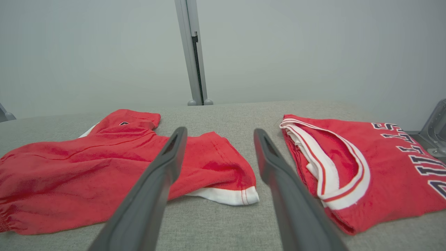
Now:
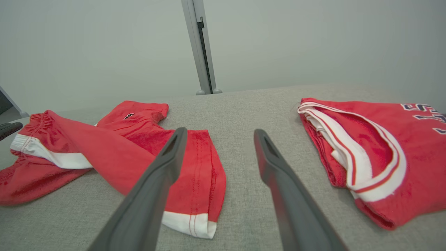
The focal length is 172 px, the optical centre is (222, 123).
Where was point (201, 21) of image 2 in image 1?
[195, 35]
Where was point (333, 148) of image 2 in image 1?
[308, 161]
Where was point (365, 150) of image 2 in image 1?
[334, 164]
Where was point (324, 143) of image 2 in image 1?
[301, 156]
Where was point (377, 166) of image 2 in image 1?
[344, 178]
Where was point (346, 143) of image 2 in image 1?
[319, 157]
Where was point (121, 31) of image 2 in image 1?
[117, 39]
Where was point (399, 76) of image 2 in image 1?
[377, 95]
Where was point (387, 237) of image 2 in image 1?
[351, 241]
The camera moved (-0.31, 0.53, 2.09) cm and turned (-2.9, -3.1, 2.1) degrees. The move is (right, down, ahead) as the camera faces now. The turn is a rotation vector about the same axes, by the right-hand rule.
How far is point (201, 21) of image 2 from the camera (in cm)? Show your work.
Match in image 1: (195, 35)
Lens distortion: small
With the camera's turn undone = (195, 35) rotated by (2.9, 3.1, -2.1) degrees = (200, 25)
Disparity in y = 25 − 21 = 4 px, too small to triangulate
Depth ≈ 57.0 cm
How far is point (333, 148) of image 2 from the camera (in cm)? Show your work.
Match in image 1: (308, 161)
Lens distortion: small
With the camera's turn undone = (308, 161) rotated by (2.9, 3.1, -2.1) degrees = (320, 150)
Disparity in x = 320 − 333 = -13 px
Pixels from centre = 320 − 222 = 98 px
Depth = (focal length × move right − pixels from centre × move ahead) / disparity = (172 × (-0.31) − 98 × 2.09) / (-13) = (-53.32 − 204.82) / (-13) = -258.14 / (-13) = 19.9 cm
